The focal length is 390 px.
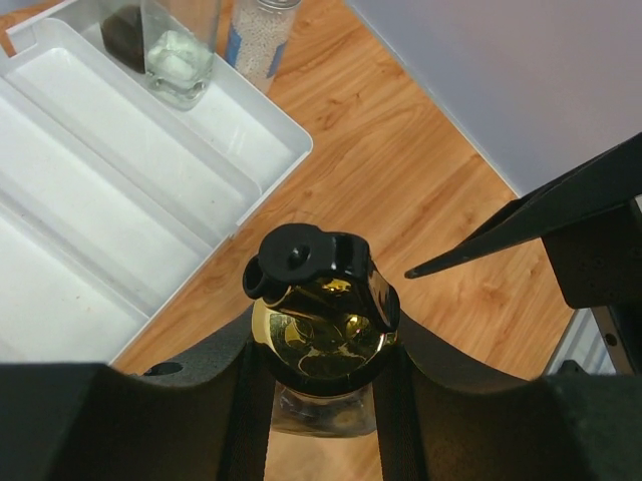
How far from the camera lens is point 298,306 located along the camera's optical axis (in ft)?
0.30

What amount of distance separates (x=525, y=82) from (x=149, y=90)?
0.49m

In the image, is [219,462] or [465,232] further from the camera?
[465,232]

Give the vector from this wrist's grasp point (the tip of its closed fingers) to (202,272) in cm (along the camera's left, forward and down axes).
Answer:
(12.3, 23.7, 0.8)

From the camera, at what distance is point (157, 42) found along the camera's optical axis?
0.36 meters

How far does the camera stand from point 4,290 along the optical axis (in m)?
0.32

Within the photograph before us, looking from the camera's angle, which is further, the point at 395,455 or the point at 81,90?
the point at 81,90

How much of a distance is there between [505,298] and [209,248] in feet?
1.25

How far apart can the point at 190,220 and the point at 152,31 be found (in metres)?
0.17

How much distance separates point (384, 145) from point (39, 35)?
0.39m

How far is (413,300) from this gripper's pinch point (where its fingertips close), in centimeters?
33.5

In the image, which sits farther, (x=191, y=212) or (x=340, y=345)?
(x=191, y=212)

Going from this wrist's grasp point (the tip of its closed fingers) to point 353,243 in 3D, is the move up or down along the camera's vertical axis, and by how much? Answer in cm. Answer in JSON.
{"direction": "up", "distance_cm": 2.1}

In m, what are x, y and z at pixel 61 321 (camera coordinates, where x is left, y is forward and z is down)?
(0.225, 0.327, 0.066)

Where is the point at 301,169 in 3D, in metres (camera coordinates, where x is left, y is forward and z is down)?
(0.031, 0.461, -0.087)

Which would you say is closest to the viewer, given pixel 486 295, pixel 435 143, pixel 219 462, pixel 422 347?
pixel 219 462

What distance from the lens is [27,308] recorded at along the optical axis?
1.053 ft

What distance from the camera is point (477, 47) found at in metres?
0.56

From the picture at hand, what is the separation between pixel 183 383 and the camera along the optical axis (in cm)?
6.2

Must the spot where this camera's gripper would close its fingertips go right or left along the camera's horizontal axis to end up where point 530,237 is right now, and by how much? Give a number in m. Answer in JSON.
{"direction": "right", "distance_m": 0.080}

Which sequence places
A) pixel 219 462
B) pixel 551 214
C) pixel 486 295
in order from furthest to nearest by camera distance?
pixel 486 295, pixel 551 214, pixel 219 462

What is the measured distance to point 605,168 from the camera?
13.6 cm

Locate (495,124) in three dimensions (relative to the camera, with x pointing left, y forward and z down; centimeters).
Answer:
(-26.4, 61.3, -18.8)

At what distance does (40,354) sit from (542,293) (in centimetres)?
57.9

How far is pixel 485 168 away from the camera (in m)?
0.57

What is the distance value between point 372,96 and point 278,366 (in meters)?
0.50

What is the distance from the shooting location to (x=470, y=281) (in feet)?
1.65
